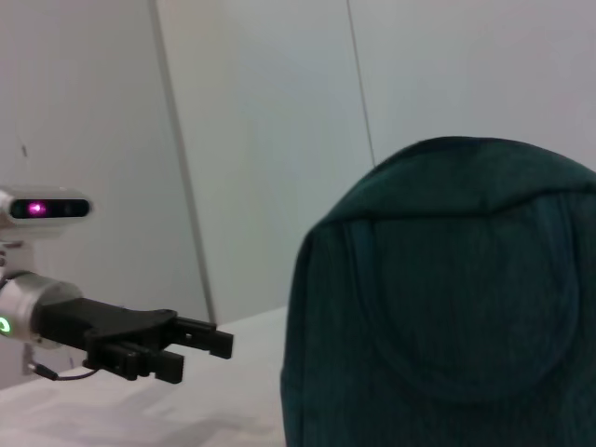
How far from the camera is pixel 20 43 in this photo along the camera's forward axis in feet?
4.436

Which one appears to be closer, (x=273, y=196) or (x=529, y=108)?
(x=529, y=108)

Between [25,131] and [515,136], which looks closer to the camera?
[515,136]

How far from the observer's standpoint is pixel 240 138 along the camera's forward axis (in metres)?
1.092

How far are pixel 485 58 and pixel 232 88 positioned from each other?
58.8cm

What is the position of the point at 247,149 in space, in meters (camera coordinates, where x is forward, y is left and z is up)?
(1.078, 0.109, 0.148)

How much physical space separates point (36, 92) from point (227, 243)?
60.6 centimetres

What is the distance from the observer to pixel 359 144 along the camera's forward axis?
2.584 ft

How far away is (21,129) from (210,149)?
501 millimetres

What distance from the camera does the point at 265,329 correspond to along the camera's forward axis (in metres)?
0.799

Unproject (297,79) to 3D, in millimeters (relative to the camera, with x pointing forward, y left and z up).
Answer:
(883, 11, 230)

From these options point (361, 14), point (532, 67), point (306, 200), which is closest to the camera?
point (532, 67)

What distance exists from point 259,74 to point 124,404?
60.3 centimetres

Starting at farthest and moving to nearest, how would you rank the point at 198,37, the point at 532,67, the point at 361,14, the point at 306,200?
the point at 198,37 → the point at 306,200 → the point at 361,14 → the point at 532,67

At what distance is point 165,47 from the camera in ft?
4.435

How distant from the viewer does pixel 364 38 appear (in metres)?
0.737

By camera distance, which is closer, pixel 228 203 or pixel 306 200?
pixel 306 200

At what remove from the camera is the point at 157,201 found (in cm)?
149.1

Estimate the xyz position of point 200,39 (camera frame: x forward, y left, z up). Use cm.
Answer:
(115.7, 21.1, 38.2)

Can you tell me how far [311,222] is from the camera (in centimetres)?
93.4

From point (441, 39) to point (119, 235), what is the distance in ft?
3.538

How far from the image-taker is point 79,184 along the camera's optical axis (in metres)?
1.429

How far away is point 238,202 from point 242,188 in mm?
44
